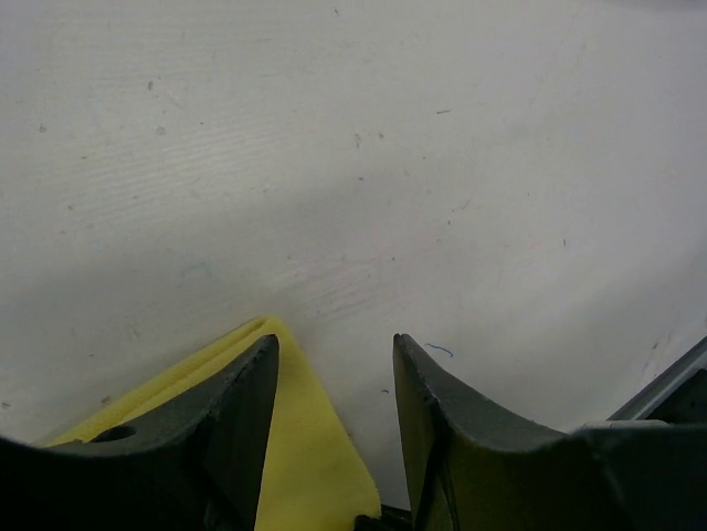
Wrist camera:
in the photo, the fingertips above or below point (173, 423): Above.
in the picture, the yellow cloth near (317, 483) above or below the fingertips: Below.
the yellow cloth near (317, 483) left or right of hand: Left.
